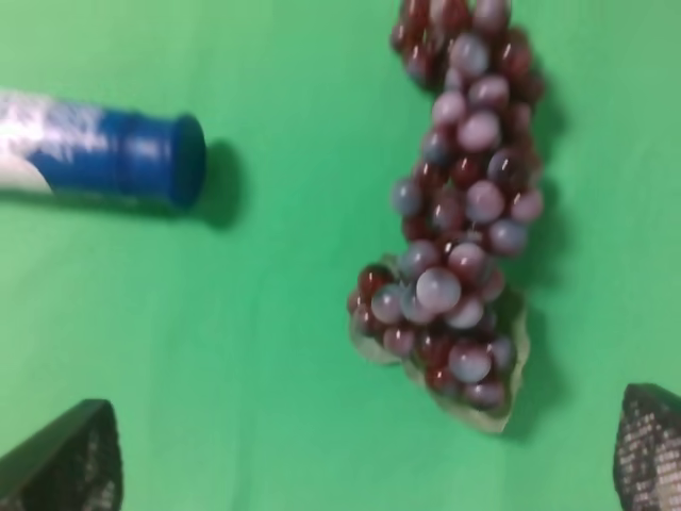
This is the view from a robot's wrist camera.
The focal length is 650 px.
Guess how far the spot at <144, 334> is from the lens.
Looks like 369 mm.

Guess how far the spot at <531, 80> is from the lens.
Looks like 328 mm.

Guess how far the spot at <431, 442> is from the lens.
Looks like 350 mm.

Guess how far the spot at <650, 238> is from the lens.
Looks like 357 mm.

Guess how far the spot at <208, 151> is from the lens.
Looks like 379 mm.

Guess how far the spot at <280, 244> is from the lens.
Looks like 371 mm.

